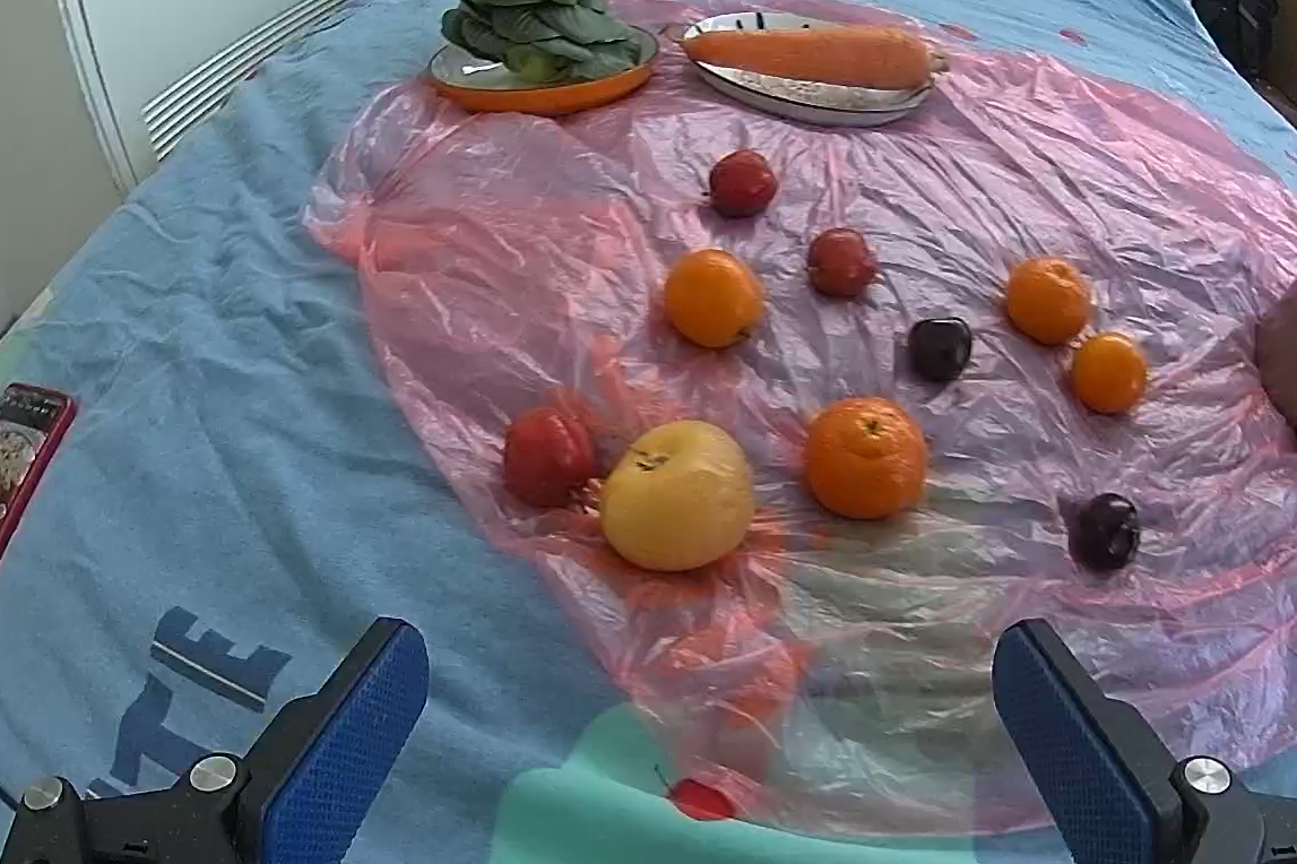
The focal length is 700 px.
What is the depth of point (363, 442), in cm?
24.9
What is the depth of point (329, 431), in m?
0.252
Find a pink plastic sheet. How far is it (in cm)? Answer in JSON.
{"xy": [815, 677], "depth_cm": 20.4}
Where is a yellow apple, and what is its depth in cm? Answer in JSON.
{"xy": [677, 503], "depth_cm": 21.5}
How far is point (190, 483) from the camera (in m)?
0.232
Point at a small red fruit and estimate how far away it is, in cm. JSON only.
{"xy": [552, 457], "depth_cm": 23.3}
